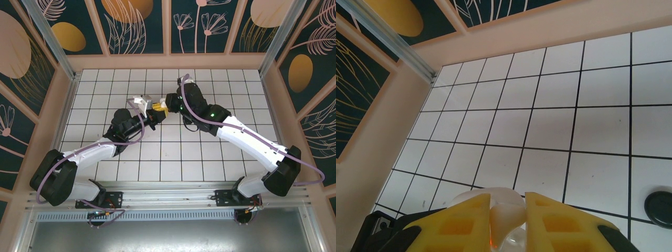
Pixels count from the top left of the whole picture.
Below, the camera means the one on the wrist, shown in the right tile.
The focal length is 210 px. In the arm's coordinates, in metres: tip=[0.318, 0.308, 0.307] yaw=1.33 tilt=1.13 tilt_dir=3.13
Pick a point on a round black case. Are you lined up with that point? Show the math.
Round black case: at (660, 208)
Where the gripper would land if it went straight down: (508, 204)
Offset right in the picture ≈ 0.098 m
Offset up in the picture ≈ 0.045 m
Picture right, in the arm's axes = (cos(yaw), sin(yaw)) = (cos(1.33), sin(1.33)) = (0.238, 0.971)
Picture up, in the arm's axes = (-sin(yaw), cos(yaw)) = (-0.971, 0.238)
Move = offset right × picture right + offset up × picture up = 0.098 × (0.238, 0.971) + 0.045 × (-0.971, 0.238) = (-0.020, 0.106) m
Target = tip + move = (0.318, 0.308) + (-0.020, 0.106) = (0.298, 0.414) m
Length of the move = √((-0.020)² + 0.106²) = 0.108 m
Lined up (within 0.02 m)? 0.108 ≥ 0.02, so no
